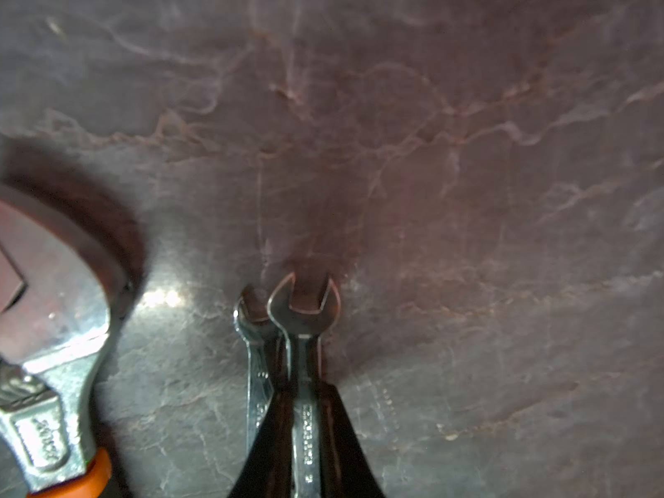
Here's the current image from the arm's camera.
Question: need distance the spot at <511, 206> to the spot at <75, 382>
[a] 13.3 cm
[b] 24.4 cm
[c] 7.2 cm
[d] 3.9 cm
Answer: a

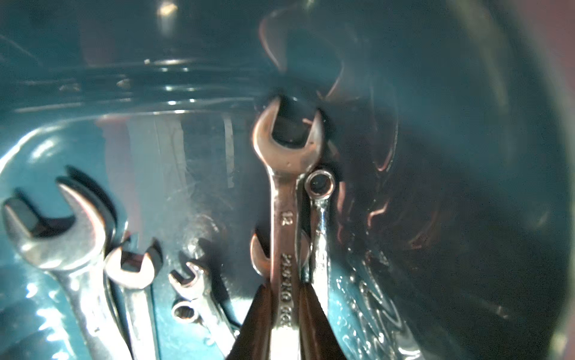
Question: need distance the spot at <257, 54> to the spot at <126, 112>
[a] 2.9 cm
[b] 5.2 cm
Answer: b

